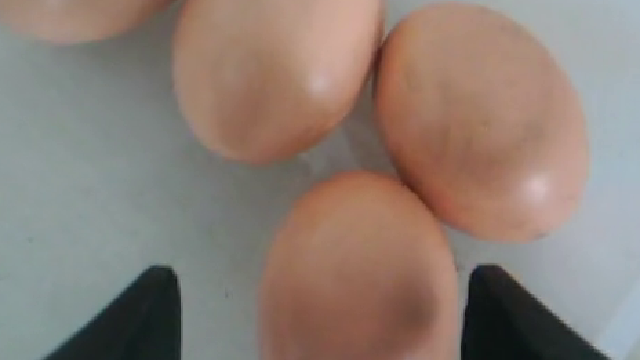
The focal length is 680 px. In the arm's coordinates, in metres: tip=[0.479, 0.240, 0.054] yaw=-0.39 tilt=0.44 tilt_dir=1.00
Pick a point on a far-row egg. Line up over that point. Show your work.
Far-row egg: pixel (359, 313)
Going straight down, the gripper lands at: (329, 307)
Offset right in the picture ≈ 0.006 m
Offset up in the picture ≈ -0.001 m
Picture right, in the arm's axes = (cos(yaw), sin(yaw)) = (cos(-0.39), sin(-0.39)) = (0.925, -0.380)
Picture up, in the arm's axes = (-sin(yaw), cos(yaw)) = (0.380, 0.925)
Move = offset right × picture right + offset up × picture up = 0.006 × (0.925, -0.380) + (-0.001) × (0.380, 0.925) = (0.005, -0.003) m
Target = tip + move = (0.479, 0.240) + (0.005, -0.003) = (0.484, 0.237) m
Distance to move = √(0.005² + (-0.003)²) = 0.006 m
Lined up before the move (within 0.02 m)? 0.006 < 0.02, so yes
